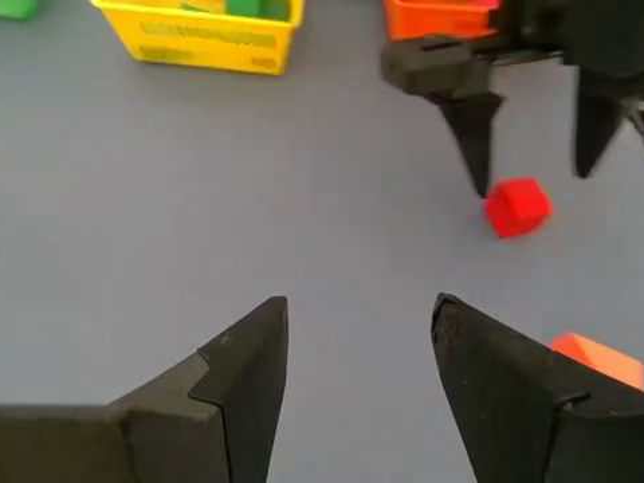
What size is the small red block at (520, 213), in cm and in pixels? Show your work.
Actual span ≈ 3.7 cm
Opposite edges: (504, 182), (529, 231)
Span in the image = √((529 − 504)² + (231 − 182)²) = 55 px
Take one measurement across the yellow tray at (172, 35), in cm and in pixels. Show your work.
Actual span ≈ 13.6 cm
Opposite edges: (120, 37), (291, 37)
Span in the image = 291 − 120 = 171 px
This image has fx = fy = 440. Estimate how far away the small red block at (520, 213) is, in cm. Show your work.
Distance from the camera = focal length × actual span / span in the image = 440 × 3.7 / 55 = 29.6 cm
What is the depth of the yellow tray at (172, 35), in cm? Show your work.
Distance from the camera = focal length × actual span / span in the image = 440 × 13.6 / 171 = 35.0 cm
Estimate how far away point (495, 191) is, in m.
0.300
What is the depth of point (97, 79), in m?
0.350
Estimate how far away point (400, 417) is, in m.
0.241
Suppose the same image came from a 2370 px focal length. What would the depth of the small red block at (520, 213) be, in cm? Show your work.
Distance from the camera = focal length × actual span / span in the image = 2370 × 3.7 / 55 = 159.4 cm
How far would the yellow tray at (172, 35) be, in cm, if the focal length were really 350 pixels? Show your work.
Distance from the camera = focal length × actual span / span in the image = 350 × 13.6 / 171 = 27.8 cm
